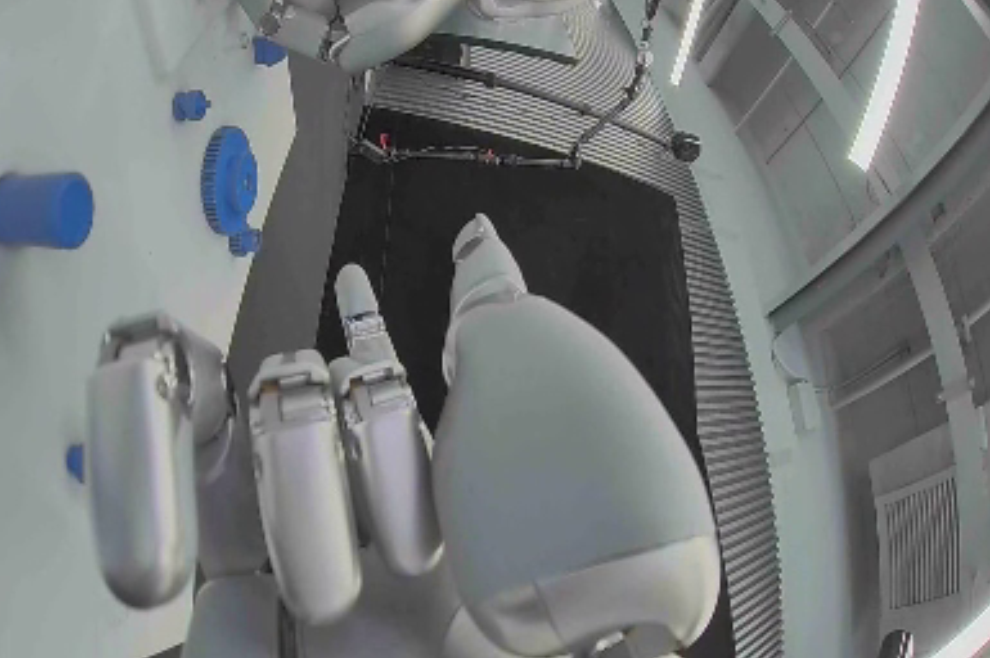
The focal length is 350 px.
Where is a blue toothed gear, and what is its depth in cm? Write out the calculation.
Pixel: (227, 173)
Opposite edges: (228, 127), (228, 235)
Apparent span = 235 - 127 = 108 px
True span ≈ 5.9 cm
Depth = focal length * true span / apparent span = 350 * 5.9 / 108 = 19.1 cm
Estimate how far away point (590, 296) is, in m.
1.07
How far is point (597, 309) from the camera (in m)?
1.06
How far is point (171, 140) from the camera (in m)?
0.14
